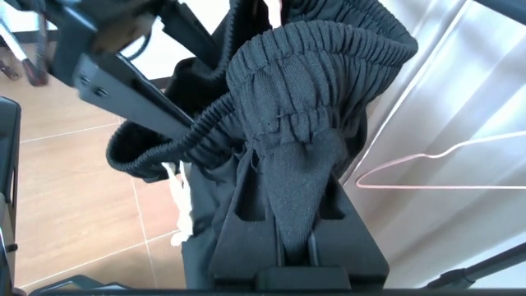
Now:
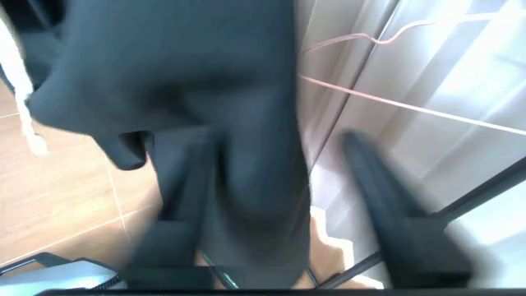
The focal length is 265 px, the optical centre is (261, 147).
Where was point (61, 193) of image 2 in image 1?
[90, 215]
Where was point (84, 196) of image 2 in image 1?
[111, 218]
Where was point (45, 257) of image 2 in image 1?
[81, 280]
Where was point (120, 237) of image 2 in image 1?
[144, 261]
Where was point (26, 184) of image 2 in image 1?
[59, 205]
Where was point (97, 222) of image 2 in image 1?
[123, 245]
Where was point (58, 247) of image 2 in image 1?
[87, 268]
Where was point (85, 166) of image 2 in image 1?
[113, 189]
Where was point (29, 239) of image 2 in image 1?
[60, 259]
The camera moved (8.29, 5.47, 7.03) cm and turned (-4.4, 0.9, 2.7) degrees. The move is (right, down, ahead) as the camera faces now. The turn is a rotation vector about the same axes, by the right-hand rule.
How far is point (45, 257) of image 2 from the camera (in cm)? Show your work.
Match in image 1: (81, 280)
Lens distortion: small
Corrected for the turn = (81, 280) rotated by (4.4, -0.9, -2.7) degrees = (87, 265)
Parallax in x = 87 - 45 = 42 px
Pixels from centre = 87 - 261 = -174 px
Depth = (focal length * move right - pixels from centre * move ahead) / parallax = (265 * 8.29 - (-174) * 7.03) / 42 = (2196.85 - (-1223.22)) / 42 = 3420.07 / 42 = 81.4 cm
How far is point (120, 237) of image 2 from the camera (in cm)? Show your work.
Match in image 1: (144, 261)
Lens distortion: small
Corrected for the turn = (144, 261) rotated by (4.4, -0.9, -2.7) degrees = (148, 244)
Parallax in x = 148 - 120 = 28 px
Pixels from centre = 148 - 261 = -113 px
Depth = (focal length * move right - pixels from centre * move ahead) / parallax = (265 * 8.29 - (-113) * 7.03) / 28 = (2196.85 - (-794.39)) / 28 = 2991.24 / 28 = 106.8 cm
